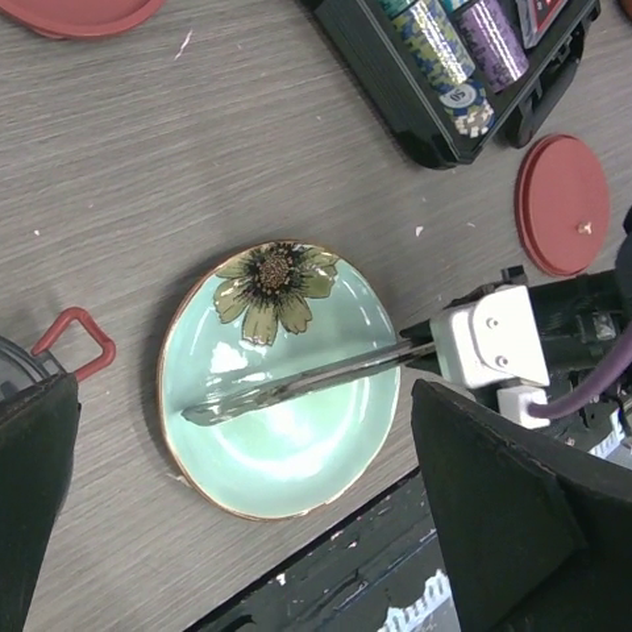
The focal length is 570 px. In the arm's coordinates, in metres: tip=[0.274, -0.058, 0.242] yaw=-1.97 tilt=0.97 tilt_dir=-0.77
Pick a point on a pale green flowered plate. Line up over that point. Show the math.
Pale green flowered plate: at (282, 312)
Where the gripper would land: (75, 350)
Error right in the picture ≈ 0.147 m
Error up in the picture ≈ 0.024 m
Picture right, in the arm's axes = (cos(yaw), sin(yaw)) = (cos(-1.97), sin(-1.97)) = (-0.389, -0.921)
Picture up, in the arm's axes = (-sin(yaw), cos(yaw)) = (0.921, -0.389)
Move = error right · picture right + error up · picture up = 0.147 · (-0.389, -0.921) + 0.024 · (0.921, -0.389) = (-0.035, -0.145) m
Target = tip + move = (0.274, -0.058) + (-0.035, -0.145) = (0.239, -0.203) m
Length of the move = √((-0.035)² + (-0.145)²) = 0.149 m
Lined up already (within 0.02 m)? 0.149 ≥ 0.02, so no
